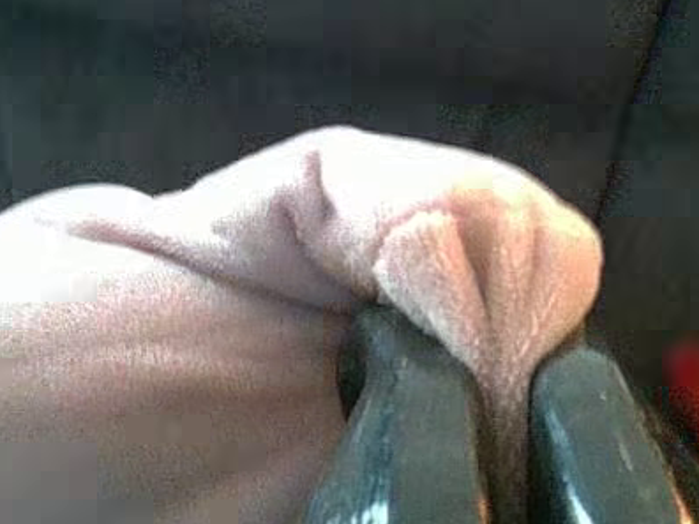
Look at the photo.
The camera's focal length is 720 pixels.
Camera distance of pixel (127, 62), in cm?
43.0 centimetres

Camera distance of pixel (138, 417), in cm?
9.9 centimetres

Camera distance of pixel (454, 55), in cm?
42.8 centimetres

